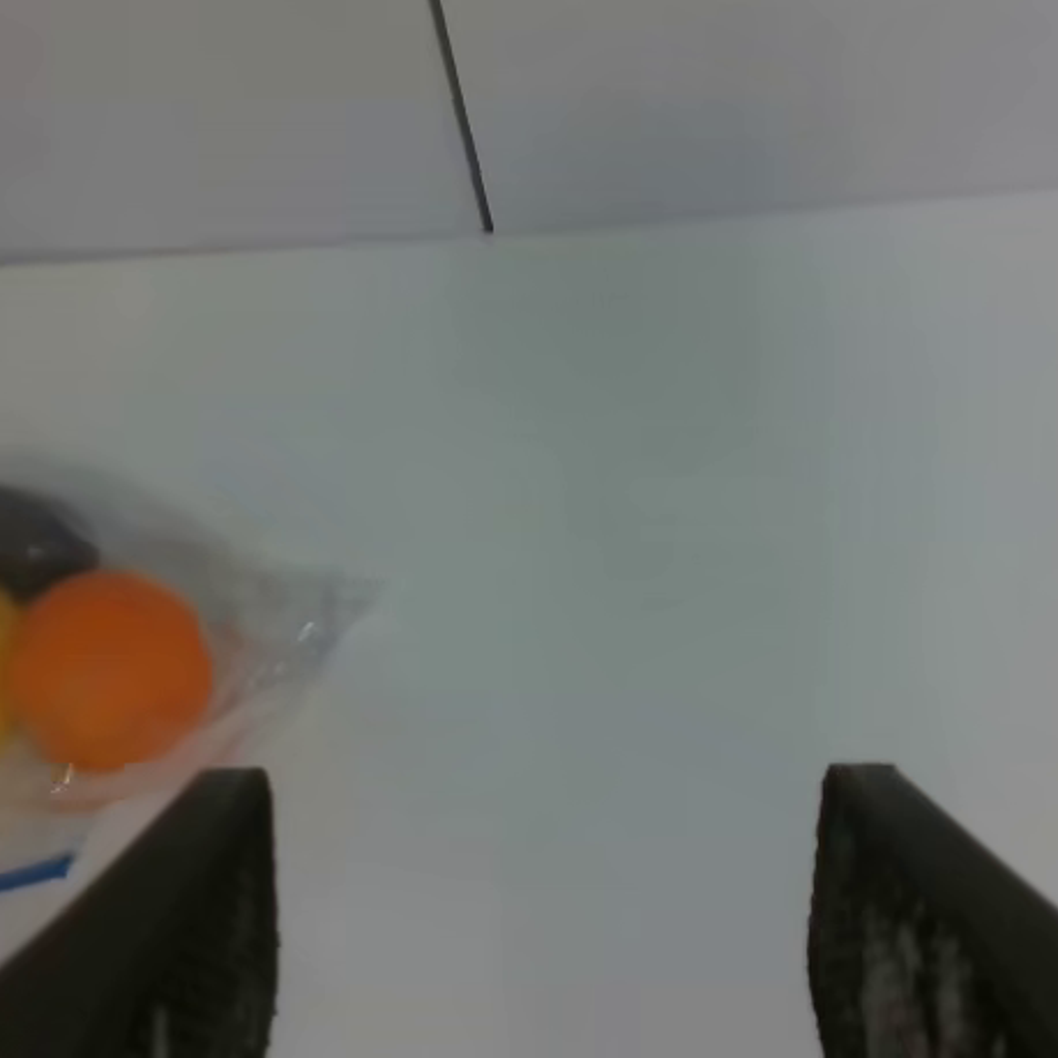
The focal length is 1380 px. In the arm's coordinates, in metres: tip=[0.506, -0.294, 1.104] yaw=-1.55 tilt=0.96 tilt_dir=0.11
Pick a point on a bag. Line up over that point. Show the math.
Bag: at (10, 641)
Going straight down, the gripper lands: below the image
Gap right in the image ≈ -0.223 m
Gap up in the image ≈ 0.200 m
Image right, in the arm's axes = (cos(yaw), sin(yaw)) = (cos(-1.55), sin(-1.55)) = (0.021, -1.000)
Image up, in the arm's axes = (-sin(yaw), cos(yaw)) = (1.000, 0.021)
Move = gap right × image right + gap up × image up = -0.223 × (0.021, -1.000) + 0.200 × (1.000, 0.021) = (0.195, 0.227) m
Goal = tip + move = (0.506, -0.294) + (0.195, 0.227) = (0.701, -0.067) m
Length of the move = √(0.195² + 0.227²) = 0.299 m
Lined up before moving (within 0.02 m)? 0.299 ≥ 0.02, so no
